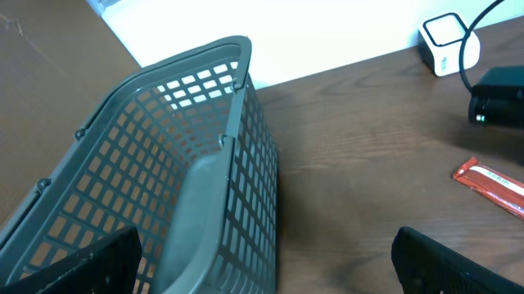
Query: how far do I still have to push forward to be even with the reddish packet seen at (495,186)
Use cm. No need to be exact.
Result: 25 centimetres
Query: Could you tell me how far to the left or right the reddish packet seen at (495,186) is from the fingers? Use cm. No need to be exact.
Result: right 34 centimetres
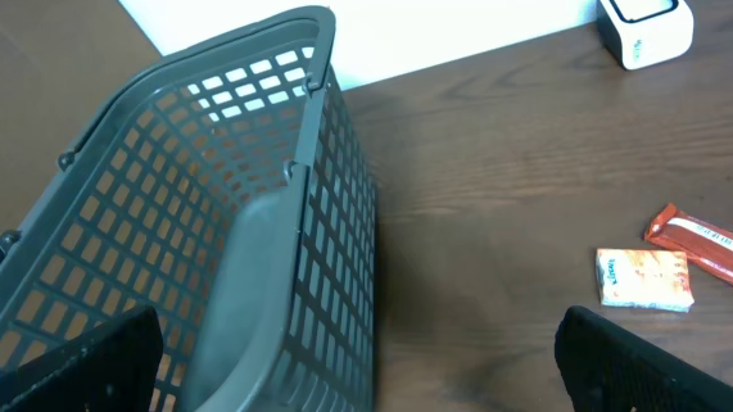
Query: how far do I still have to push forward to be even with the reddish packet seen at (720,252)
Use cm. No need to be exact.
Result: 24 centimetres
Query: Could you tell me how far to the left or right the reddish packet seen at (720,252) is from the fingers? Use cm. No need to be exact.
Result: right 34 centimetres
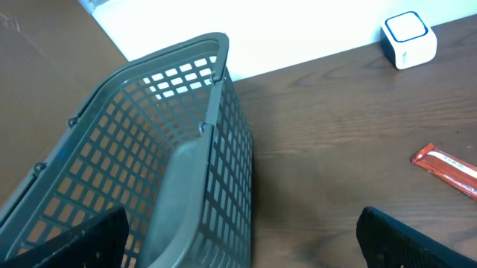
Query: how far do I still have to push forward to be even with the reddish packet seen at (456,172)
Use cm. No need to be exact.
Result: 25 centimetres
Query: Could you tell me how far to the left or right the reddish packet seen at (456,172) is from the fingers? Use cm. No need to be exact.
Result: right 34 centimetres
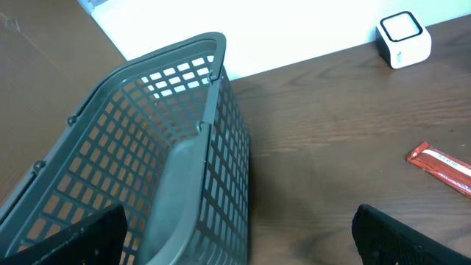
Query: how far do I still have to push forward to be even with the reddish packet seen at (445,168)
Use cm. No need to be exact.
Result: 25 centimetres
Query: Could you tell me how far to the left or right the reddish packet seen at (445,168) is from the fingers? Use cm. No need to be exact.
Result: right 34 centimetres
